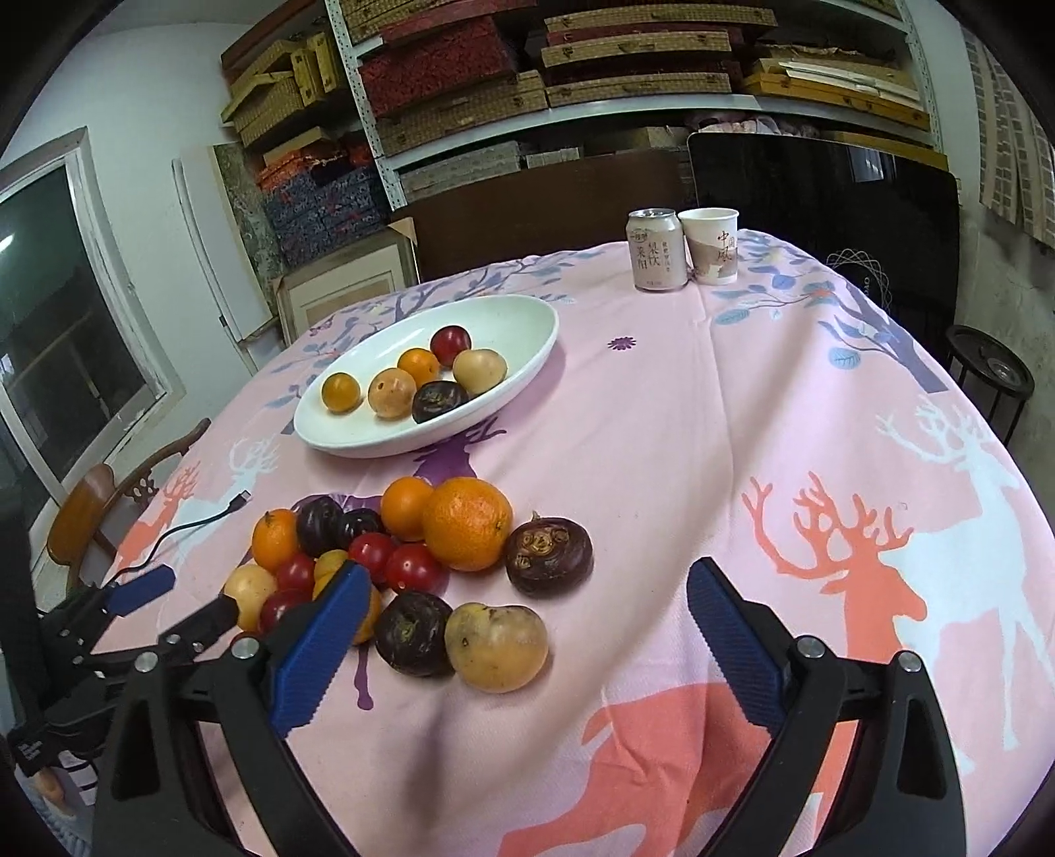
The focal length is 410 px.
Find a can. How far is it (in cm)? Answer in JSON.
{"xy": [653, 230], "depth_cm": 37.3}
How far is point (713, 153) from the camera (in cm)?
75.7
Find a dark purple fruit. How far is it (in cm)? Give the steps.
Location: (437, 397)
Endpoints: (411, 409), (461, 386)
Size in the image = sqrt((461 - 411)^2 + (409 - 386)^2) = 55 px
Physical size: about 4.1 cm
Depth = focal length * physical size / size in the image = 410 * 4.1 / 55 = 30.6 cm
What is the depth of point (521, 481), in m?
0.246
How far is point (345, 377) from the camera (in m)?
0.349
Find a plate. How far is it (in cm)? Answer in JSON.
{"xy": [518, 325], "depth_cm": 38.5}
